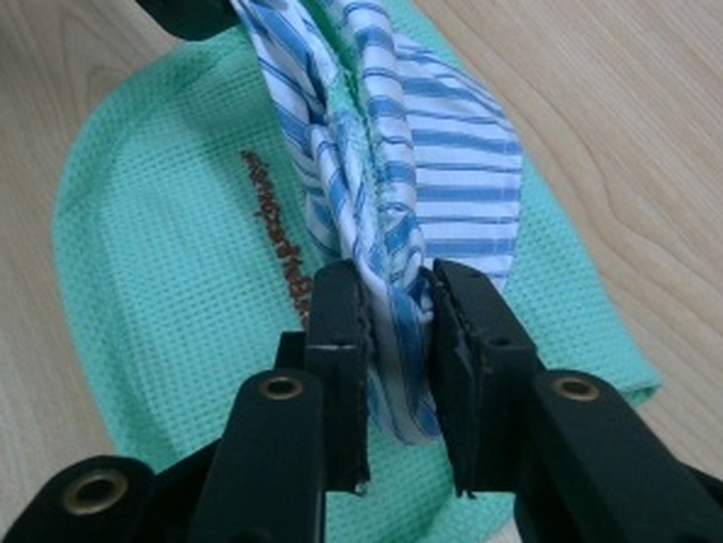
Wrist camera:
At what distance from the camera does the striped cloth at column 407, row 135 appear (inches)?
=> 3.8 in
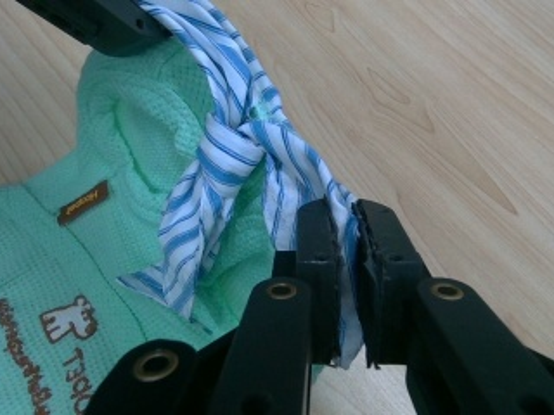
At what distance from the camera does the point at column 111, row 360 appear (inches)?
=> 7.2 in
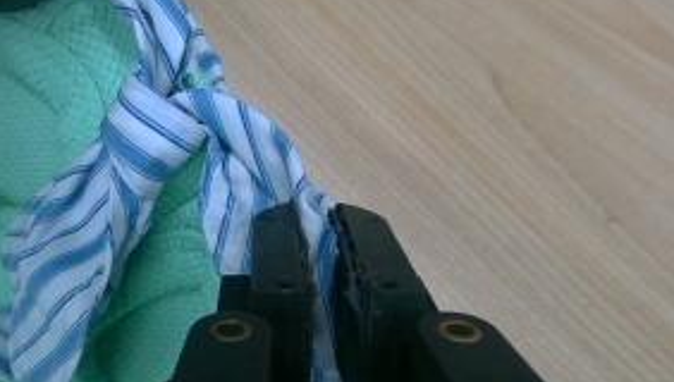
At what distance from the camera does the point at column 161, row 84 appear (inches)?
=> 3.6 in
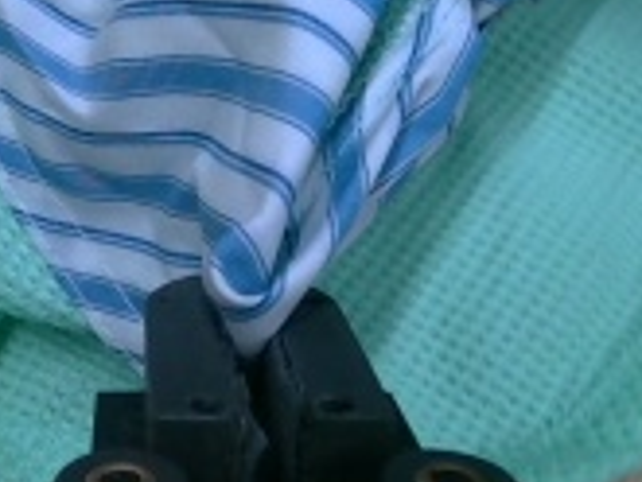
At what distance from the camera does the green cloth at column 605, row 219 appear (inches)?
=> 5.9 in
